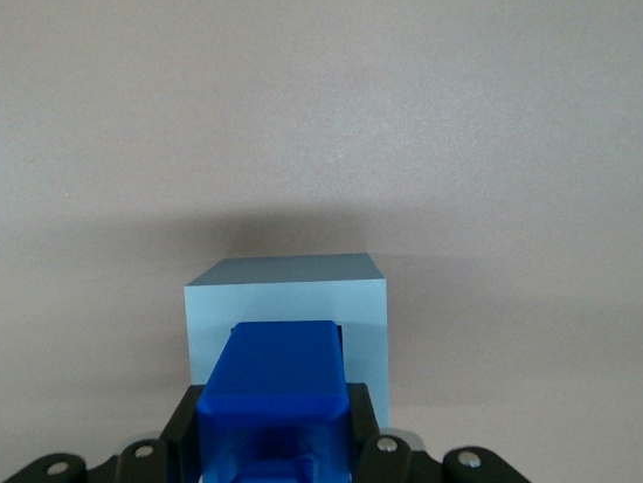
Quick one: depth of the spot at pixel (x=623, y=19)?
A. 14.5 in
B. 5.2 in
C. 10.3 in
D. 7.3 in
C
Checking: how far is the spot at pixel (x=199, y=13) from my camera right now?
A. 6.7 in
B. 10.2 in
B
Checking: how far is the spot at pixel (x=12, y=125) from my camera right now?
A. 10.5 in
B. 22.7 in
A
how far between the spot at pixel (x=279, y=69) and the spot at pixel (x=481, y=357)
A. 14.6 in
B. 8.5 in
B
how far is the spot at pixel (x=12, y=125) from the spot at pixel (x=359, y=54) in real life
A. 12.4 in
B. 26.9 in
C. 8.4 in
D. 18.3 in
C
Depth of the spot at pixel (x=359, y=54) from the viewer?
A. 10.3 in
B. 39.3 in
C. 20.1 in
A
Does the spot at pixel (x=481, y=357) fall at a range of less than 30 in from the camera?
A. Yes
B. No
A
From the camera, how far is the spot at pixel (x=279, y=69)?
A. 21.9 in
B. 10.4 in
B
